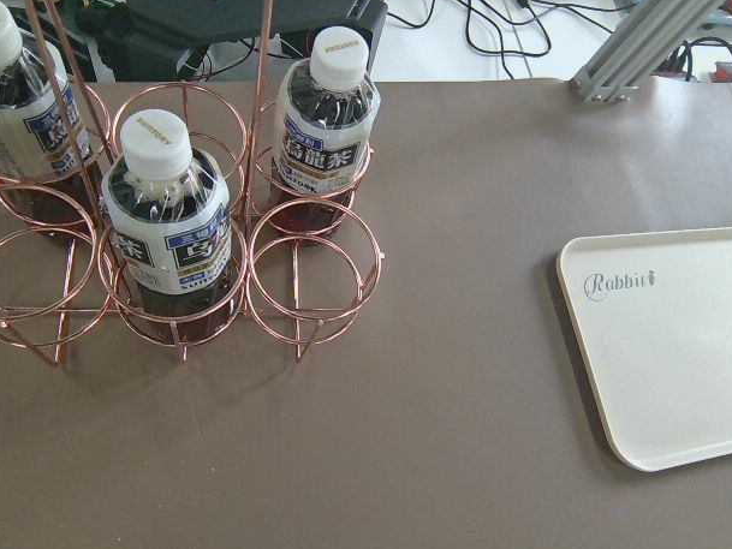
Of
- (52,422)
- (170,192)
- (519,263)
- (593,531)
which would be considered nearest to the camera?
(170,192)

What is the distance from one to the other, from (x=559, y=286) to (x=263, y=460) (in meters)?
0.315

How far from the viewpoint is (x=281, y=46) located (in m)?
0.662

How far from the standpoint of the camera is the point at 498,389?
48.3 centimetres

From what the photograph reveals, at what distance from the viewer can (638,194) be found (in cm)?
60.4

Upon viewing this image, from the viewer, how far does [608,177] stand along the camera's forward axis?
1.976 feet

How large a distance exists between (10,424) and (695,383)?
58.1 cm

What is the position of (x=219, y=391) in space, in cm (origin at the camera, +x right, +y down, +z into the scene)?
(-11.2, 8.9, 42.7)

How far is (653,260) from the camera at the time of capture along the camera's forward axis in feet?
1.881

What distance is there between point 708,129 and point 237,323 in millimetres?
594

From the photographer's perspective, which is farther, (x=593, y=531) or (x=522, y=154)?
(x=522, y=154)

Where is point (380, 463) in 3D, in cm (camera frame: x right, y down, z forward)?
(1.1, 14.8, 43.7)

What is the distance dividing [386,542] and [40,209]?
34.3 centimetres

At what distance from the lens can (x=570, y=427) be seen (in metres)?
0.487

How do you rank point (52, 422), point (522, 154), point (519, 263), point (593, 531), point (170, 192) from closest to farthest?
point (170, 192), point (52, 422), point (593, 531), point (519, 263), point (522, 154)

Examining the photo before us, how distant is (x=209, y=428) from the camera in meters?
0.416

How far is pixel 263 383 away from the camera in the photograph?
43.7 centimetres

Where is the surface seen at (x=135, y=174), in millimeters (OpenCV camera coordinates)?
(-110, -48, 267)

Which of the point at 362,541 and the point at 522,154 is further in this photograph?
the point at 522,154

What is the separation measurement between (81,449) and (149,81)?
33.7cm

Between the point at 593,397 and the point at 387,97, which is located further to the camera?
the point at 387,97

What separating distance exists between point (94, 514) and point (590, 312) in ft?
1.465

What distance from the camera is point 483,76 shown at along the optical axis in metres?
0.754
